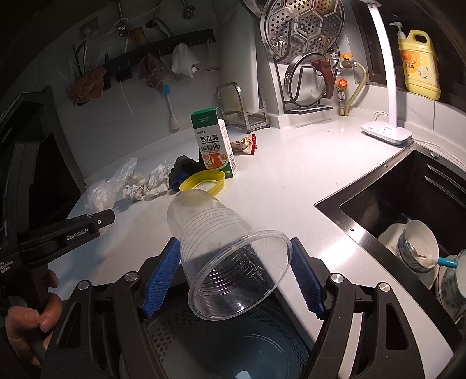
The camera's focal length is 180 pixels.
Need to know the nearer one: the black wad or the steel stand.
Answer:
It's the black wad.
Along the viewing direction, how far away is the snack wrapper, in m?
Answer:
Its depth is about 0.376m.
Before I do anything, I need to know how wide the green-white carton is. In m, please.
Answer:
It's about 0.055m across.
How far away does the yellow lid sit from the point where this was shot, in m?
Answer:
About 0.325m.
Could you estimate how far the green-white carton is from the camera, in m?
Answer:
Around 0.287m.
